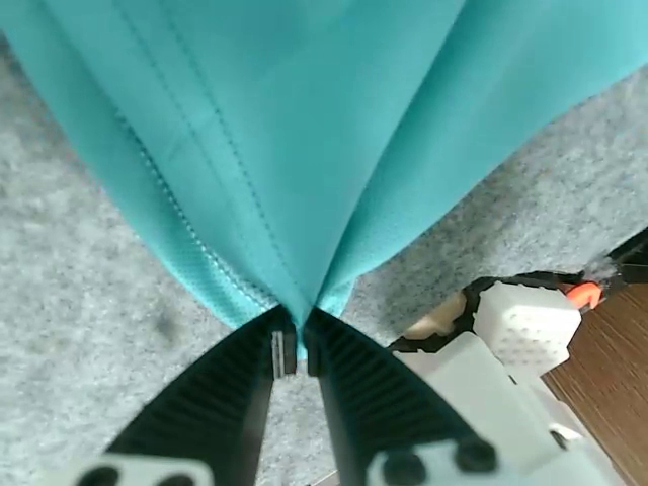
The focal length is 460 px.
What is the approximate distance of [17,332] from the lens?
13.4 cm

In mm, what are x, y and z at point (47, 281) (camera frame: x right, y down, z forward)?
(-75, 10, 126)

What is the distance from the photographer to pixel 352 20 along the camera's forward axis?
101mm

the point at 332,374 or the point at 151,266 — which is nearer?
the point at 332,374

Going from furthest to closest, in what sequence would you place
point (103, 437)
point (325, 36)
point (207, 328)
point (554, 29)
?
point (103, 437)
point (207, 328)
point (554, 29)
point (325, 36)

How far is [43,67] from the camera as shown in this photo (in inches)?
3.55

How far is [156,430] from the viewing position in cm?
8.3

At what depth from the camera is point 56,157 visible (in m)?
0.11

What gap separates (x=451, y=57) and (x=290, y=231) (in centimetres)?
6.1

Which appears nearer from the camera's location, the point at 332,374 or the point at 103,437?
the point at 332,374

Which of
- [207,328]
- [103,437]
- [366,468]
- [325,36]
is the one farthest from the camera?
[103,437]

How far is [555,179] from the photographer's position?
171mm

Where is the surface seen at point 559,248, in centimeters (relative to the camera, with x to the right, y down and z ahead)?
(10.5, 0.2, 20.2)

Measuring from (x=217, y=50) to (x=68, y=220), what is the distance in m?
0.06

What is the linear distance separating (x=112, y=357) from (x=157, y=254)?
5.4cm

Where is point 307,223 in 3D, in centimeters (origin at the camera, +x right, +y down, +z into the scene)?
(-0.4, -0.6, 12.7)

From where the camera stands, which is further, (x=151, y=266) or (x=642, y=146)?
(x=642, y=146)

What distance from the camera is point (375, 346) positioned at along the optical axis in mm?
111

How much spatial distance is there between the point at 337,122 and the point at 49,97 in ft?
0.21

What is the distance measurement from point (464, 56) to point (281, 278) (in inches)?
3.00

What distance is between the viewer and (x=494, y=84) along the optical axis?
12.6 cm

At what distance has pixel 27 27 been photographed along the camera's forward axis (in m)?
0.09

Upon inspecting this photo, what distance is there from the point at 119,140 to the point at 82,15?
0.084 feet
